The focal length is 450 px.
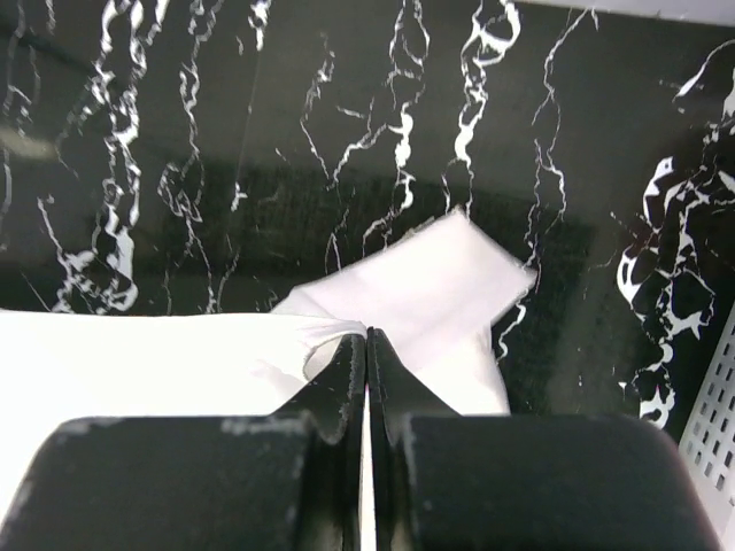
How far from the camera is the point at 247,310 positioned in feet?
0.891

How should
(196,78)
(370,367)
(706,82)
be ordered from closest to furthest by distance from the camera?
(370,367) < (706,82) < (196,78)

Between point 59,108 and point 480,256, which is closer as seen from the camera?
point 480,256

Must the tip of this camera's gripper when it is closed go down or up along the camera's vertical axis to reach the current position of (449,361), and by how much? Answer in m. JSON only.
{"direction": "down", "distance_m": 0.026}

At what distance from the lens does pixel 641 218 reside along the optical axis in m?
0.239

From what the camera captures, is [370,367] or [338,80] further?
[338,80]

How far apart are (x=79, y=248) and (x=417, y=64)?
0.237 meters

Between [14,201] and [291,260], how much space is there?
190mm

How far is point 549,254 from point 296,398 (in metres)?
0.197

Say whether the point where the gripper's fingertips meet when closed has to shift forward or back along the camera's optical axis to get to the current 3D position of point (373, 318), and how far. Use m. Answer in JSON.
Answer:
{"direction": "forward", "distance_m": 0.107}

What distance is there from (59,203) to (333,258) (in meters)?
0.183

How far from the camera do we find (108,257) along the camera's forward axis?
0.282 metres

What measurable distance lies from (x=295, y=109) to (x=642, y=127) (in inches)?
7.50

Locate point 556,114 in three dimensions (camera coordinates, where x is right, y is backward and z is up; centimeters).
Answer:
(10.0, -24.2, 9.0)

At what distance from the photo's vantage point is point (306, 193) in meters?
0.263

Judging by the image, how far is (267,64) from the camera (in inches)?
10.29

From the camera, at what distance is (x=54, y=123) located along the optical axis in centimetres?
28.2

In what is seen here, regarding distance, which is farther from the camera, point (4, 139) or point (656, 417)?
point (4, 139)

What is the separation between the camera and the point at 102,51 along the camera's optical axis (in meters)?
0.275

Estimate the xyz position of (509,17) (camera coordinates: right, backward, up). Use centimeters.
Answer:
(7.5, -24.2, 14.3)

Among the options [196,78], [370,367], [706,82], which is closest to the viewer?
[370,367]

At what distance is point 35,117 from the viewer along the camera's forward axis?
284mm

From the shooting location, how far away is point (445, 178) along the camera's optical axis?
0.252 m

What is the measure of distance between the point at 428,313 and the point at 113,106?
23.2cm

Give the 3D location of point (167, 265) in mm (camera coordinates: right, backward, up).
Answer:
(-127, -277, 9)

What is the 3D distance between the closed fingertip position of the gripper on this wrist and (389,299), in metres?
0.108

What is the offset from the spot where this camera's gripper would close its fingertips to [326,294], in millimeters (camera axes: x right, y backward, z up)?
(-25, -112, 11)
